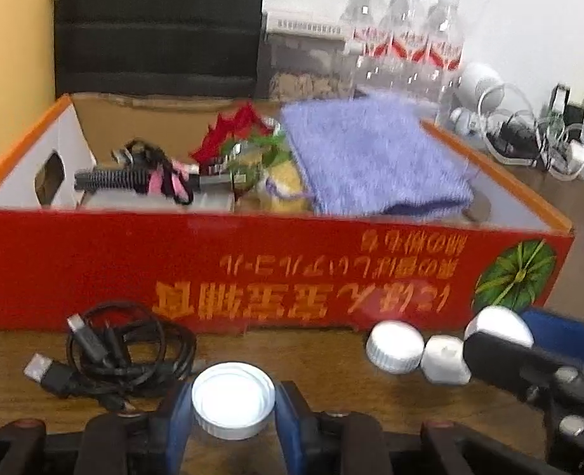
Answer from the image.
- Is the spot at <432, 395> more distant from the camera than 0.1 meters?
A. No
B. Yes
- B. Yes
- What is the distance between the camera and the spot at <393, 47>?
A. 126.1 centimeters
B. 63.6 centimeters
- B. 63.6 centimeters
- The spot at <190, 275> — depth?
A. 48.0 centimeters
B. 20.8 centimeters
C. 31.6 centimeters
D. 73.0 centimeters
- B. 20.8 centimeters
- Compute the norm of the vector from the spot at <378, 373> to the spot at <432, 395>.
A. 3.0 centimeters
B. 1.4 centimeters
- A. 3.0 centimeters
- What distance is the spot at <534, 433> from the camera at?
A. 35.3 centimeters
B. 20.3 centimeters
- B. 20.3 centimeters
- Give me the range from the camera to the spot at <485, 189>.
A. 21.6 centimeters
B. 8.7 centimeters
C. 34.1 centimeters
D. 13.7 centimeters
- C. 34.1 centimeters
